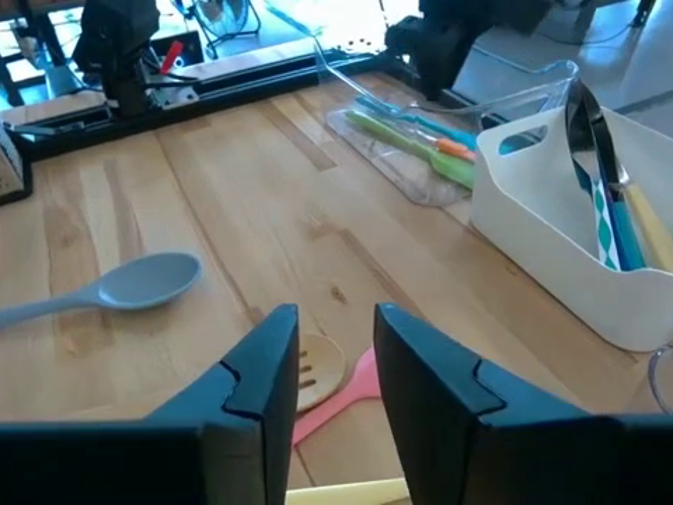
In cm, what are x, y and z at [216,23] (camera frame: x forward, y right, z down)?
(318.3, -86.1, -164.3)

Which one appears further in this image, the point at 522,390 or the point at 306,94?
the point at 306,94

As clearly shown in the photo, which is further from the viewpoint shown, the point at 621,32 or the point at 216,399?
the point at 621,32

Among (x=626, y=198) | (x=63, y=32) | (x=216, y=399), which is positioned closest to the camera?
(x=216, y=399)

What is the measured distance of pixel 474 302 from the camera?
1.189 ft

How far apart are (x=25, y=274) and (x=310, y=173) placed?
11.51 inches

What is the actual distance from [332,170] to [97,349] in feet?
0.963

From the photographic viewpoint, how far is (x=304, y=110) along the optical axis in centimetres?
60.4

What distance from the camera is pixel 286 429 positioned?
8.0 centimetres

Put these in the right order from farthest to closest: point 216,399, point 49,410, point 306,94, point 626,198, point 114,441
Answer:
1. point 306,94
2. point 626,198
3. point 49,410
4. point 216,399
5. point 114,441

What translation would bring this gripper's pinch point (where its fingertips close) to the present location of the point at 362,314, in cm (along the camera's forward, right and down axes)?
(24.4, 1.7, 3.0)

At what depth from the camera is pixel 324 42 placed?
0.724 metres

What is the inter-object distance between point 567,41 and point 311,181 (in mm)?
3144

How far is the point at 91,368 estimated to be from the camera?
31.7cm

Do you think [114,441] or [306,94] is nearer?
[114,441]

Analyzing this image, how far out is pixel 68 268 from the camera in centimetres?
39.2

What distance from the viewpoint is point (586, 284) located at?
0.327m

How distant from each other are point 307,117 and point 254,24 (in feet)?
10.386

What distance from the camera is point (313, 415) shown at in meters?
0.290

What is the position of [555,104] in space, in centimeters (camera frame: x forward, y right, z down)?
(41.2, 19.1, -13.0)

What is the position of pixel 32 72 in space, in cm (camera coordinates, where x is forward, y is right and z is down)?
(244.8, -173.4, -103.0)

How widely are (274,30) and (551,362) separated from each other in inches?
135.01

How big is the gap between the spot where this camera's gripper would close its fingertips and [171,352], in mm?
256

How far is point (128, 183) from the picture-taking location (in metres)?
0.490

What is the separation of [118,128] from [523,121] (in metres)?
0.465

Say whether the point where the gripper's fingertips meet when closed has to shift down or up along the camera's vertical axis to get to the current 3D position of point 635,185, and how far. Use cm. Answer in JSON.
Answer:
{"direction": "up", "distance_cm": 7.1}

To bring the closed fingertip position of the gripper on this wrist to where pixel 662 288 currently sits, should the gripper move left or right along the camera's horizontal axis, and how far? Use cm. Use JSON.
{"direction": "right", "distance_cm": 18.8}
